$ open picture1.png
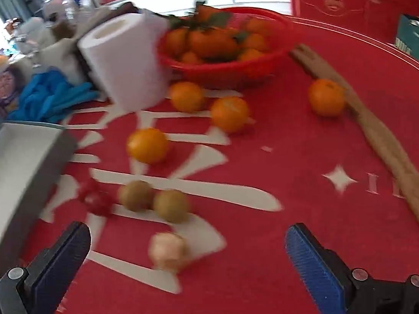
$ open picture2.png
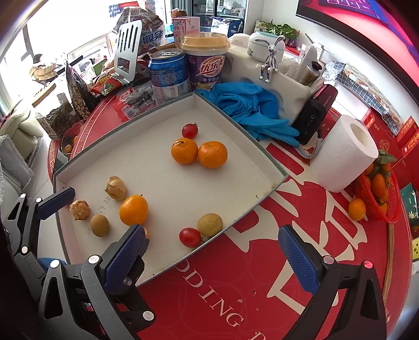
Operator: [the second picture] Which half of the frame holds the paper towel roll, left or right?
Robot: right
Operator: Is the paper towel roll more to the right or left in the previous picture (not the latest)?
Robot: left
